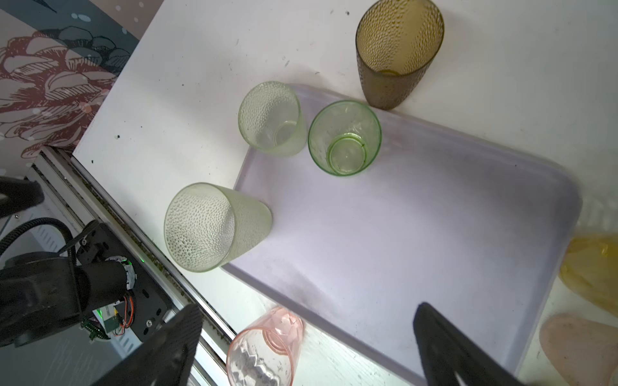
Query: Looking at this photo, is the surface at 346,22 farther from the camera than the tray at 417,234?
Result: yes
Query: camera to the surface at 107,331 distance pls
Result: 34.6cm
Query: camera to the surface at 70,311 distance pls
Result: 25.4cm
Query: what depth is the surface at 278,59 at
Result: 33.3cm
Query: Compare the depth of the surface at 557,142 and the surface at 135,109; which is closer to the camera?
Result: the surface at 557,142
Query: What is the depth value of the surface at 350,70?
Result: 30.6cm
